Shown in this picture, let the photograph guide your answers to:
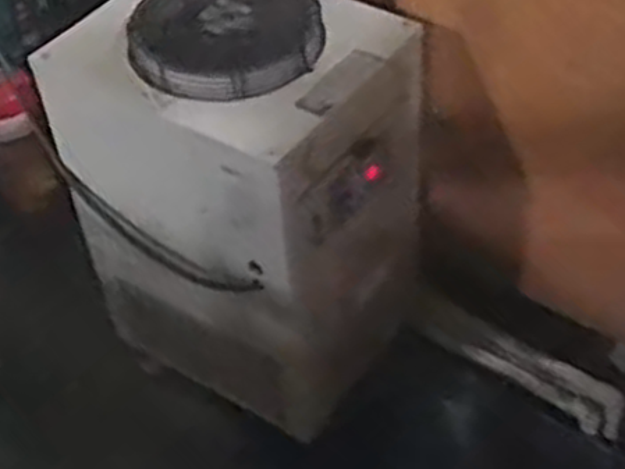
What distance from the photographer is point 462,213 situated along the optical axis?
1.631 metres

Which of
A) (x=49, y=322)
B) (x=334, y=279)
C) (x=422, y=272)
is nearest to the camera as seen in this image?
(x=334, y=279)

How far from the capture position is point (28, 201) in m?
2.014

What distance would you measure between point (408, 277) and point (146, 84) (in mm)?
564

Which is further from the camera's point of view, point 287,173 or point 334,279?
point 334,279

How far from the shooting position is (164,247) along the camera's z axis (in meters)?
1.527

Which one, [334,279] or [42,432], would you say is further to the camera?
[42,432]

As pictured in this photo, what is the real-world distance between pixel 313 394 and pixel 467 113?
1.691 ft

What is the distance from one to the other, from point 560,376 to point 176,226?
2.259ft

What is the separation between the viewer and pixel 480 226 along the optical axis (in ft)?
5.397

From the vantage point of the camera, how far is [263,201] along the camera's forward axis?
4.358 ft

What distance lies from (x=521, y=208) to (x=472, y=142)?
142 millimetres

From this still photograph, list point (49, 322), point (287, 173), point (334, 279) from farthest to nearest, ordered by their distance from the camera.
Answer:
point (49, 322), point (334, 279), point (287, 173)

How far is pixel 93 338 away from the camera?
1.942 metres

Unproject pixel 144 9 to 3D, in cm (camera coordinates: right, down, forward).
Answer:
(-23.4, -31.4, 142.9)

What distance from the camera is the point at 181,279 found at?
158.0 centimetres

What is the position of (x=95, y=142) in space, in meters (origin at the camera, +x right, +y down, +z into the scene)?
(-0.306, -0.130, 1.456)

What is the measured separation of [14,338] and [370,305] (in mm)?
739

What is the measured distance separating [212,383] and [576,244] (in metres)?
0.653

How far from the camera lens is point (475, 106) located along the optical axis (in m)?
1.526

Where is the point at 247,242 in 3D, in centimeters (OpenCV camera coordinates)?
(-9.0, 1.1, 141.3)

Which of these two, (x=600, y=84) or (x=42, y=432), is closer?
(x=600, y=84)

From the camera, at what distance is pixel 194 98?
134.4cm
